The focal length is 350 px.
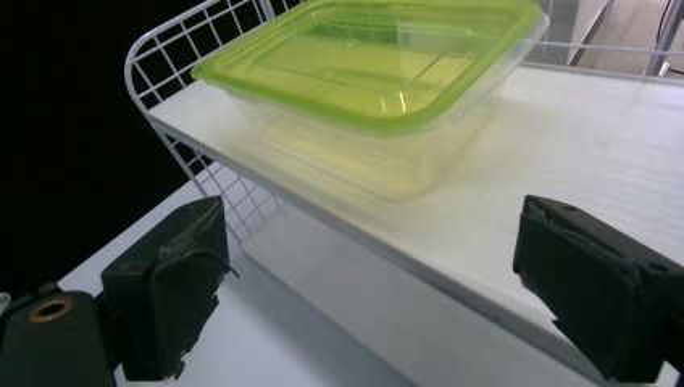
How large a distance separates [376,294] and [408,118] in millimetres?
249

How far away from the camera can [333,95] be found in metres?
0.140

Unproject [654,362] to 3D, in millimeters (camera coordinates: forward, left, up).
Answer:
(62, -55, -30)

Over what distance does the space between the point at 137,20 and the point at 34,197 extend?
23.25 inches

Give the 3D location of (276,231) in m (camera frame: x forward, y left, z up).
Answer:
(0.418, 0.077, -0.046)

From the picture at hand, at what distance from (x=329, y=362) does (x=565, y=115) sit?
0.879 feet

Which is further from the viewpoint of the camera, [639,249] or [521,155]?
[521,155]

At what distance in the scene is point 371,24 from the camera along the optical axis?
21.2cm

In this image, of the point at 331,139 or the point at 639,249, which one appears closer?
the point at 639,249

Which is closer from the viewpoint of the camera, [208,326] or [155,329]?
[155,329]

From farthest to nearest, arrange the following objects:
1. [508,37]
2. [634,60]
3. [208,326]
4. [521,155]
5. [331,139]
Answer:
[634,60] → [208,326] → [331,139] → [521,155] → [508,37]

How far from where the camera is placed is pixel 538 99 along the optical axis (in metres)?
0.182

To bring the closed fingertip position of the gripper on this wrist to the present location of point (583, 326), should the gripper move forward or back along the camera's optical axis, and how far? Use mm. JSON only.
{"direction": "back", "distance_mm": 42}

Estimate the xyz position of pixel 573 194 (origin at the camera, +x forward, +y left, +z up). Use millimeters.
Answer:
(138, -92, -1)

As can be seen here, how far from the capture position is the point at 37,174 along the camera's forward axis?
3.234 feet

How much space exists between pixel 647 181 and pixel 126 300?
175mm

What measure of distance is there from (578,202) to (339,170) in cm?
10.4

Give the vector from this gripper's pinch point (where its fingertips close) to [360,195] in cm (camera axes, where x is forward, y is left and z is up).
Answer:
(5.1, 0.0, 0.5)

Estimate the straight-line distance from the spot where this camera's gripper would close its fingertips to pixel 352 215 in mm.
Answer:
44

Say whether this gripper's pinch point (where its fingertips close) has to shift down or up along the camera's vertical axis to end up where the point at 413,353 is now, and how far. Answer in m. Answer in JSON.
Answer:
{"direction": "down", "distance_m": 0.126}

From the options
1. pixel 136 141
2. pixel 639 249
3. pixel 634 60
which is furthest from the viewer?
pixel 634 60

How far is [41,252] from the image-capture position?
1.038 meters

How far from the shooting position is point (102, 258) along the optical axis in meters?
0.484

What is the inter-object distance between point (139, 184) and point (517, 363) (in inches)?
48.89

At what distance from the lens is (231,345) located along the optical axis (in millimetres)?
349

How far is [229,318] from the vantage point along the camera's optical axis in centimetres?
37.2

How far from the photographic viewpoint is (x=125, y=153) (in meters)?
1.132
